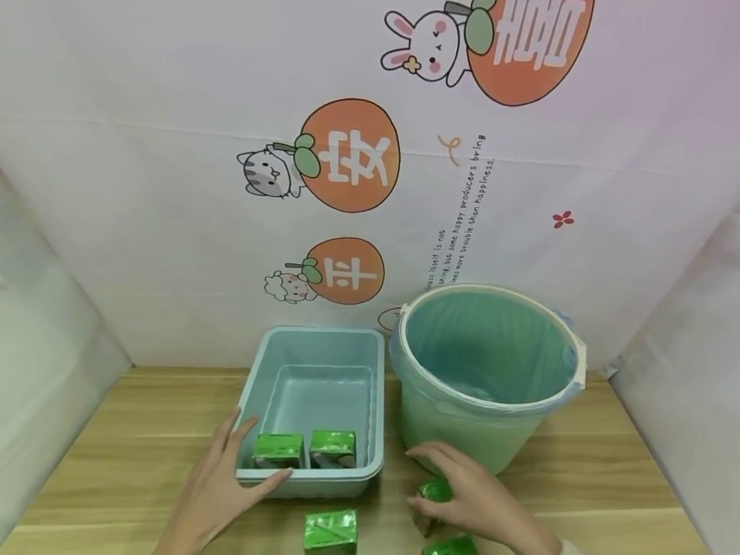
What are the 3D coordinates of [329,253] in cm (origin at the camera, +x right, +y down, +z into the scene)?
(-6.0, -4.0, 60.5)

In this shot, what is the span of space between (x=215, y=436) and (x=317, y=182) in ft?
1.31

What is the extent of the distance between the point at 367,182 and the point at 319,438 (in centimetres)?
41.7

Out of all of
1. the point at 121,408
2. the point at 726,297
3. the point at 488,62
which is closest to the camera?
the point at 488,62

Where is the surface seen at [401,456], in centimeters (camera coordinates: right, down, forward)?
(5.4, 34.2, 67.3)

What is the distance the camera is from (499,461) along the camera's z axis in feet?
2.06

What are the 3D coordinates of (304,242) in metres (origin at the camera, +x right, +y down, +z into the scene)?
(-0.096, -0.057, 0.597)

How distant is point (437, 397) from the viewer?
0.47 m

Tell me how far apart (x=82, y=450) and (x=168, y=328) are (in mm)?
236

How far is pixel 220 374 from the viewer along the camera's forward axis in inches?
32.18

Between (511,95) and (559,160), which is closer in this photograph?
(511,95)

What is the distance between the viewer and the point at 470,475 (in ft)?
1.44

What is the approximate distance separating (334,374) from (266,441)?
28.0cm

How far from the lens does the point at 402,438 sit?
0.69m

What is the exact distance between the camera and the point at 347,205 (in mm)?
537

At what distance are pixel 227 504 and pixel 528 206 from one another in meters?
0.56

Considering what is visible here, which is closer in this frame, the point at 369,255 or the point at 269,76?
the point at 269,76

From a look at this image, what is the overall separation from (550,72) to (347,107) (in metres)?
0.23

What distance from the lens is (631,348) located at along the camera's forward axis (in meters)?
0.78

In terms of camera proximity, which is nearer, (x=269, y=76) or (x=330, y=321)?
(x=269, y=76)

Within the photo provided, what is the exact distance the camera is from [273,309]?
712 mm

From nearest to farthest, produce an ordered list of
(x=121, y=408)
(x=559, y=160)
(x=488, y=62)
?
(x=488, y=62) → (x=559, y=160) → (x=121, y=408)

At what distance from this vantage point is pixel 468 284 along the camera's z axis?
0.64m
